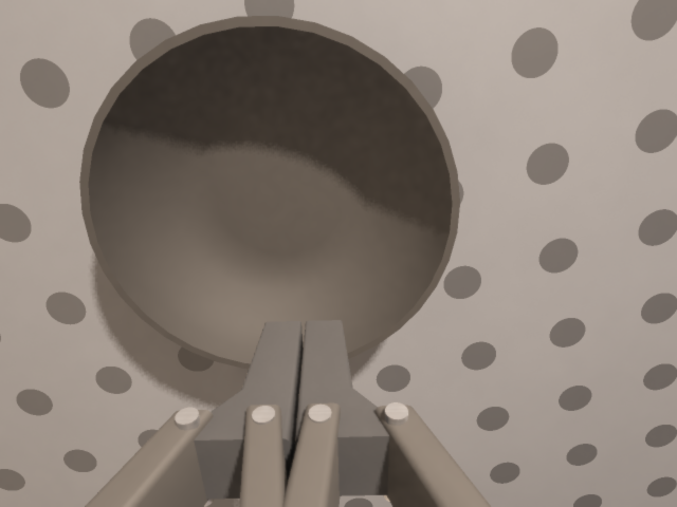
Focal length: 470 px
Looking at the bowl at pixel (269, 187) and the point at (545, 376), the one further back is the point at (545, 376).
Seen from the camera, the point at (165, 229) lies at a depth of 20.3 centimeters.
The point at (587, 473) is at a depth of 29.6 centimeters.
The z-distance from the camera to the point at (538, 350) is 25.3 centimeters.
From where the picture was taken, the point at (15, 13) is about 17.7 centimeters away.
